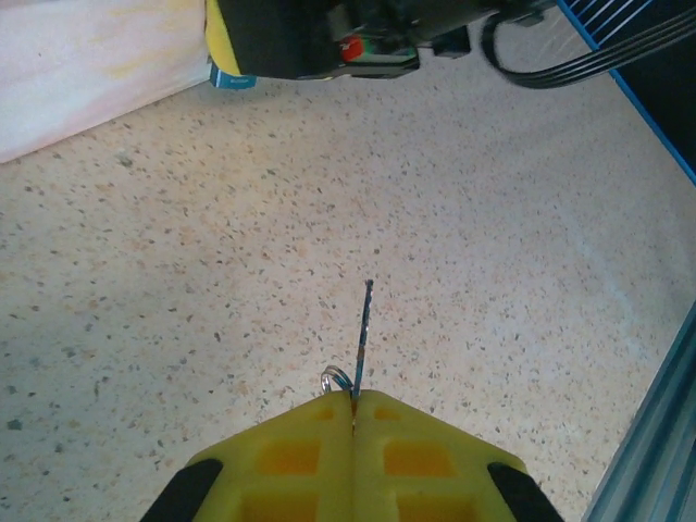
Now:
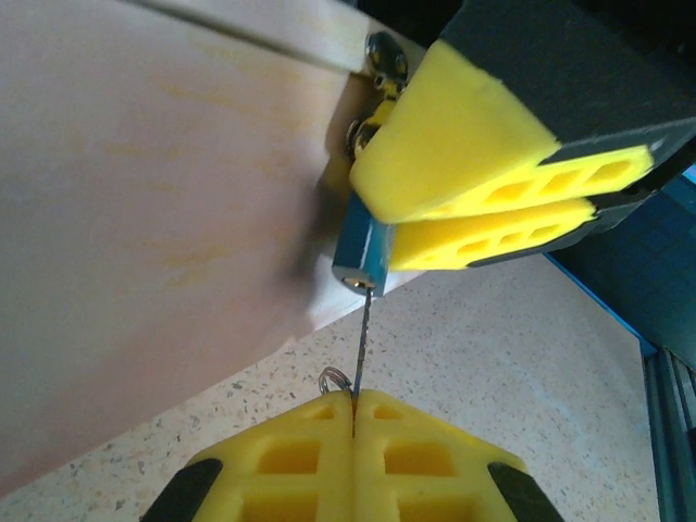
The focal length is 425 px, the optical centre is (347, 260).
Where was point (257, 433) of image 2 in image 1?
on the gripper
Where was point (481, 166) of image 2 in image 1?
out of view
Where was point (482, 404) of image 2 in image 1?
[506, 241]
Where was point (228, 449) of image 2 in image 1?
on the gripper
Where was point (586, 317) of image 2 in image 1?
[671, 195]
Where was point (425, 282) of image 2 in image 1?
[484, 122]
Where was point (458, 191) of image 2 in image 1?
out of view
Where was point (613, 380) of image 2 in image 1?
[671, 259]
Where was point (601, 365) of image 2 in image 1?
[664, 244]
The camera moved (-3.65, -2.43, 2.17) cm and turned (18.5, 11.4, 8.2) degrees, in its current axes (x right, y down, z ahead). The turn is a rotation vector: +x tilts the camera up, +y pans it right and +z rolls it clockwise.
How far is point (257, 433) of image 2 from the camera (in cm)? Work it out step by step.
Match in image 1: it moves with the camera, so can't triangulate
Depth: about 7.2 cm
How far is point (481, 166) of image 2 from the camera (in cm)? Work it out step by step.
Match in image 1: out of view, so can't triangulate
Depth: about 8.3 cm
